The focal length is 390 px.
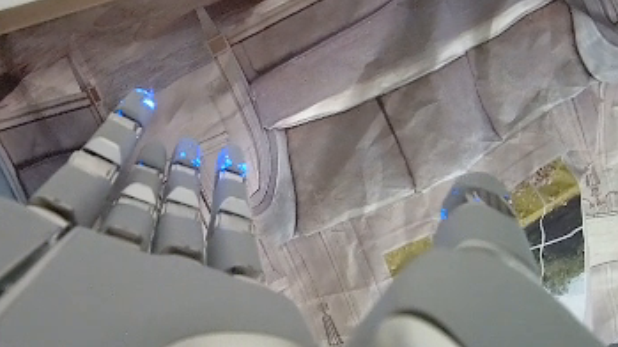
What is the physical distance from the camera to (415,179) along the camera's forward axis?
0.653 metres

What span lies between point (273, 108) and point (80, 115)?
0.274m

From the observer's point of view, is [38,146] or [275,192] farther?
[275,192]

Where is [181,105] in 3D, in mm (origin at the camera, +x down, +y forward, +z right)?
(-87, 514, -176)

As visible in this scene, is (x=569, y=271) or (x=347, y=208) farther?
(x=569, y=271)

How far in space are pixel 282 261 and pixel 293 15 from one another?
1.173 ft

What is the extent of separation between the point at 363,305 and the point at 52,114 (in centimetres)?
54.1

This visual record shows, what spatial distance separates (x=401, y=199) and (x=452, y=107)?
0.498 ft

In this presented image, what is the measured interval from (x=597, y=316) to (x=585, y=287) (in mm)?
97

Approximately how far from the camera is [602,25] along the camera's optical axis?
0.747m

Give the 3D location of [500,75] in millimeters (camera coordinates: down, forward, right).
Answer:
(-150, 726, 298)

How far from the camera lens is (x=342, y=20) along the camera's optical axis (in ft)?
1.923

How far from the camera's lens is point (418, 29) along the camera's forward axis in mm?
644

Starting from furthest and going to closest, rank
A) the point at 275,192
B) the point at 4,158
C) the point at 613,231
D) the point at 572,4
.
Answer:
the point at 613,231 → the point at 572,4 → the point at 275,192 → the point at 4,158

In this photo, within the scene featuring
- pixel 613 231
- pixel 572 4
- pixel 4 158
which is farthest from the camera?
pixel 613 231

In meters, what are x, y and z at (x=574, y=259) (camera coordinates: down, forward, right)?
(0.135, 0.805, 0.440)

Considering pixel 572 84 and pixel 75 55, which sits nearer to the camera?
pixel 75 55

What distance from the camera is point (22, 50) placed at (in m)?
0.475

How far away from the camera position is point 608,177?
0.820 m

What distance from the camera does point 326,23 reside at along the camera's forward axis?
577mm

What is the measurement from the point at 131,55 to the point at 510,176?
0.612m

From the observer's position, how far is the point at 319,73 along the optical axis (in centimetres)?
59.1

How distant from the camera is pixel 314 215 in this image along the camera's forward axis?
649 millimetres
